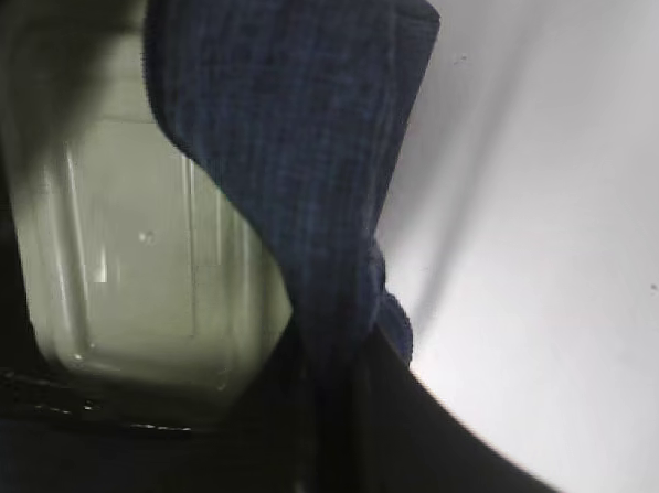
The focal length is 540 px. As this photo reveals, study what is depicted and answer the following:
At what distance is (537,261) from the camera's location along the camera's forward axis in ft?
0.848

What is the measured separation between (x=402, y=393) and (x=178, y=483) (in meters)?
0.035

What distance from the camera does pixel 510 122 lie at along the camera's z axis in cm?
25.4

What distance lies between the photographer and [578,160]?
0.249 meters

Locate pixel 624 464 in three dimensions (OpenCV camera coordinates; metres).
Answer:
(0.138, 0.103, 0.259)

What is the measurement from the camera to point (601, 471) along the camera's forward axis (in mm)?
262

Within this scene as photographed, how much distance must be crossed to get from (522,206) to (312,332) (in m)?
0.187

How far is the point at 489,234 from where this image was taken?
0.858 feet

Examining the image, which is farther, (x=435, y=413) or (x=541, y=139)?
(x=541, y=139)

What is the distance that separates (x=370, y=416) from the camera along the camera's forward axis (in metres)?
0.077

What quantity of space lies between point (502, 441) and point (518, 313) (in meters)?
0.064

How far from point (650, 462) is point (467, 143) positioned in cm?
17.2

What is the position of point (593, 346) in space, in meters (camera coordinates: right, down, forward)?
(0.124, 0.047, 0.257)

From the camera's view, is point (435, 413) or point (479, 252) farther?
point (479, 252)

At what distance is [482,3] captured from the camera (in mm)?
251

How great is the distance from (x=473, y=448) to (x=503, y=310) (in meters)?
0.206

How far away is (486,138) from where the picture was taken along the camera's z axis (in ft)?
0.846

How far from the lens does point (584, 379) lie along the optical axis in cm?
25.9

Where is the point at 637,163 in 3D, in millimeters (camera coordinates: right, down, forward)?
(139, -37, 244)

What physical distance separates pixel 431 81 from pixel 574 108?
67 mm
